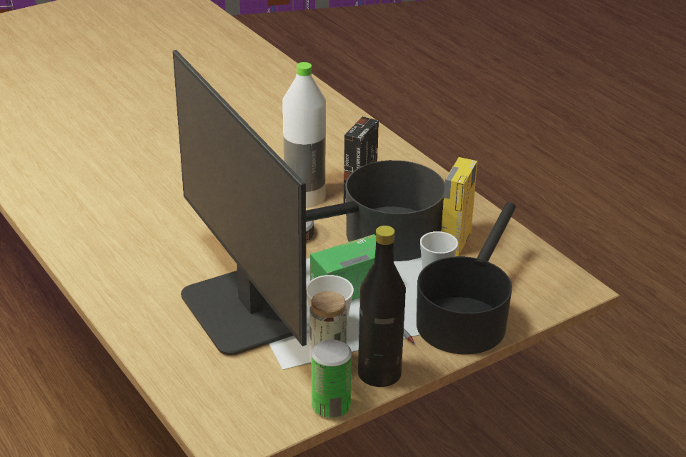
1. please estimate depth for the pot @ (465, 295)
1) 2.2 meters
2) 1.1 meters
1) 2.2 meters
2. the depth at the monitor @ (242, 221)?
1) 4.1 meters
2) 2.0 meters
2) 2.0 meters
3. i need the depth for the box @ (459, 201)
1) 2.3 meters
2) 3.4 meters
1) 2.3 meters
